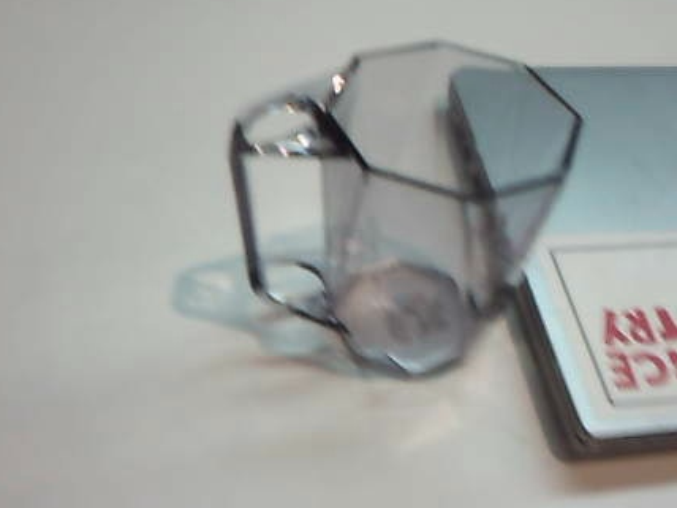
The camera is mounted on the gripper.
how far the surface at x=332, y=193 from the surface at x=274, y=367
8.4cm
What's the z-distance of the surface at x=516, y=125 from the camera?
35.0cm
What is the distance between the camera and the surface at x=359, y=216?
21.3cm
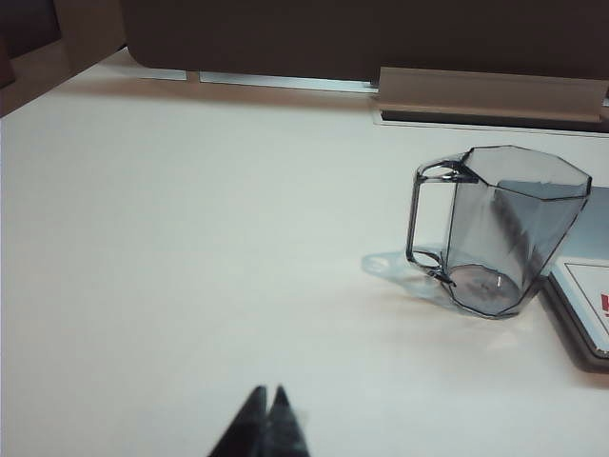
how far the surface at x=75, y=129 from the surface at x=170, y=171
18.3cm
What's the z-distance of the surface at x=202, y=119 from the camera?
60.9cm
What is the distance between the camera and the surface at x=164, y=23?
69.0cm
